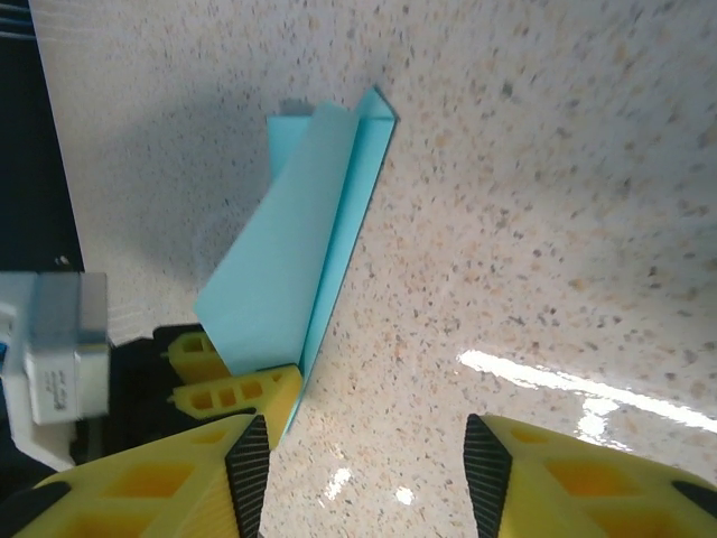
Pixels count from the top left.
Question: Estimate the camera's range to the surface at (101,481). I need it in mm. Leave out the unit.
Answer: 64

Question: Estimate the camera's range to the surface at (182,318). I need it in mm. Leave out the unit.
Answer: 376

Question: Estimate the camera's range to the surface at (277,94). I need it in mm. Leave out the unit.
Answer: 208

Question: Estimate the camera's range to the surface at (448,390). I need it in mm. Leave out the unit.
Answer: 164

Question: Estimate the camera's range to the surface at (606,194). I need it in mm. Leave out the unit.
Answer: 110

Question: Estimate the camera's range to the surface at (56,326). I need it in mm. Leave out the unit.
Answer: 143

